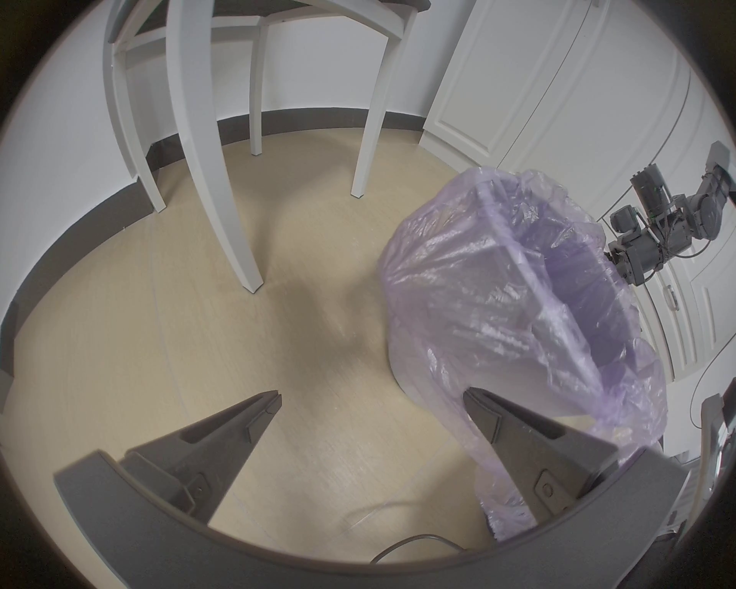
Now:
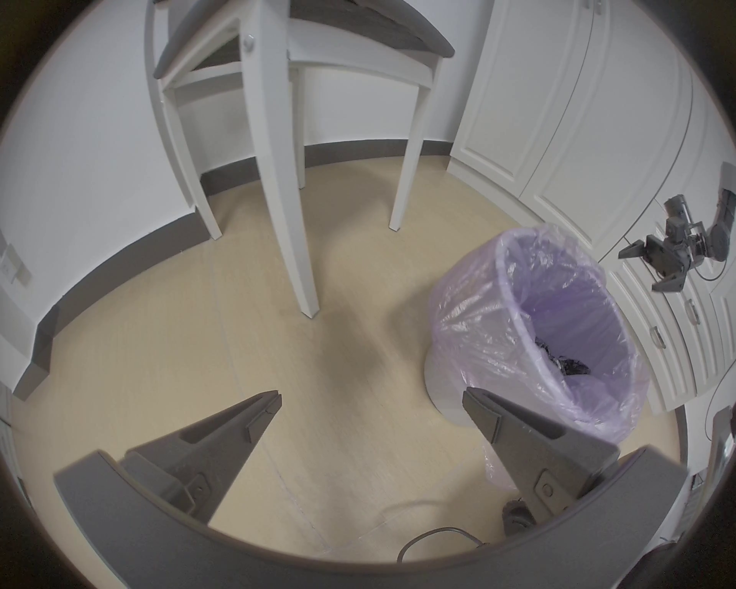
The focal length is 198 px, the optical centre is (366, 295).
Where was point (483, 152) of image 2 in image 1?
[458, 126]
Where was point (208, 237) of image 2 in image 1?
[151, 210]
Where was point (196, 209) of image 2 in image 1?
[138, 179]
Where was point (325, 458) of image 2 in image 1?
[273, 459]
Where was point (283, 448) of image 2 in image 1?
hidden
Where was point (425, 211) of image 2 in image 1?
[393, 179]
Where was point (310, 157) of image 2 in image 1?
[268, 124]
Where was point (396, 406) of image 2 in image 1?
[354, 395]
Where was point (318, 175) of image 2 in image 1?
[277, 142]
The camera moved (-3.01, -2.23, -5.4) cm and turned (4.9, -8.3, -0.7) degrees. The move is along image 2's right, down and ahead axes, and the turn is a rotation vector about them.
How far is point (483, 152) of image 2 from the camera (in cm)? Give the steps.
In image 1: (458, 126)
Lens distortion: too large to triangulate
Estimated depth ≈ 65.8 cm
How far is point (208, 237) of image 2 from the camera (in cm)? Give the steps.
In image 1: (151, 210)
Lens distortion: too large to triangulate
Estimated depth ≈ 43.8 cm
